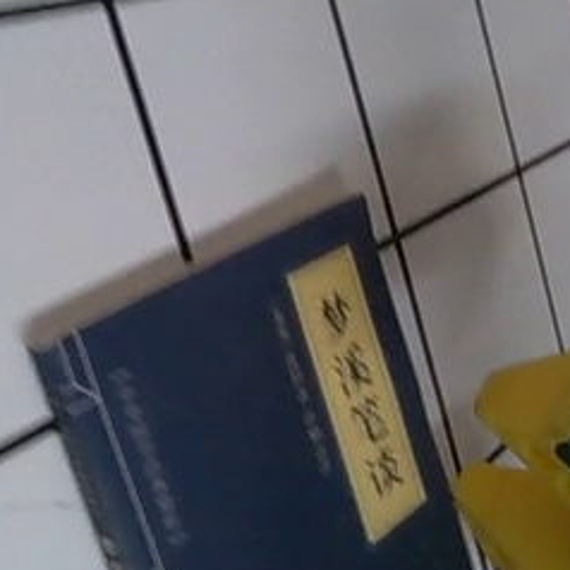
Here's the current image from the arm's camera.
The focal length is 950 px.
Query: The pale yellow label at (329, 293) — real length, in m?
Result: Around 0.093m.
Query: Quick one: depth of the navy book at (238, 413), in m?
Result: Around 0.269m.
